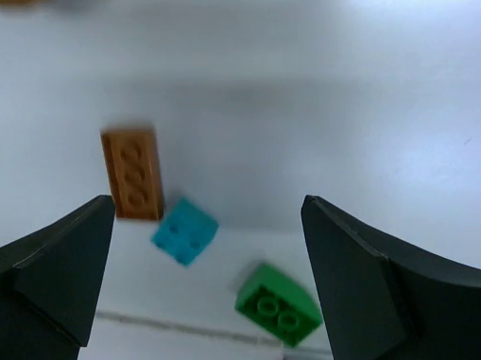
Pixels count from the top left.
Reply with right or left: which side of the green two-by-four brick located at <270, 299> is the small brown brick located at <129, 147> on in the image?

left

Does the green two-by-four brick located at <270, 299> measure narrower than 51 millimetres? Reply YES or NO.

YES

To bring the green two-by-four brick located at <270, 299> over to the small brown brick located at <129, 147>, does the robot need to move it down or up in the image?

up

